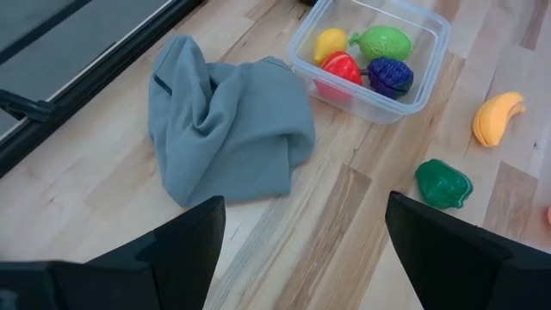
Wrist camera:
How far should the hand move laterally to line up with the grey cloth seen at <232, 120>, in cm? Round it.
Looks like 6 centimeters left.
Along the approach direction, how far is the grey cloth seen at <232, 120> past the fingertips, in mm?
Approximately 190 millimeters.
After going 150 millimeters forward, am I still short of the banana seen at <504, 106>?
yes
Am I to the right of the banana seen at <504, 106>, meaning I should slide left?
no
